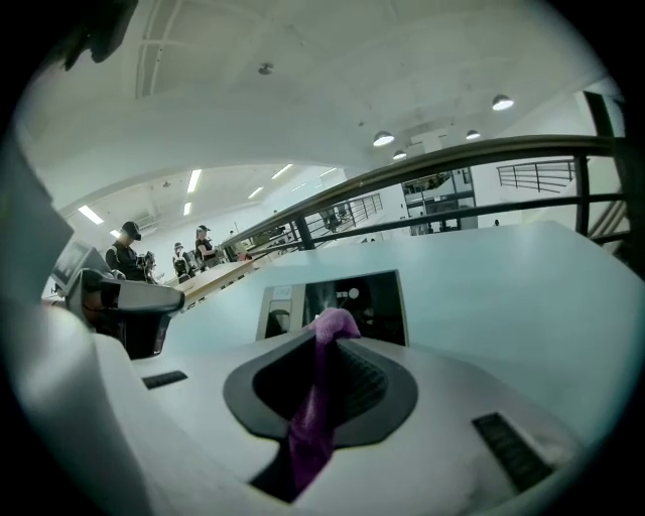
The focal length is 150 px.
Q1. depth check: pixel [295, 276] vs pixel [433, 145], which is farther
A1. Pixel [433, 145].

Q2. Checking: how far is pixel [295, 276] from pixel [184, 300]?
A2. 0.90 m.

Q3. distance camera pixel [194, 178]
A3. 2.82 m.

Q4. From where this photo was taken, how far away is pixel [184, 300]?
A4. 0.78 m.

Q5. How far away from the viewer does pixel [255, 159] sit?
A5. 2.30 m.

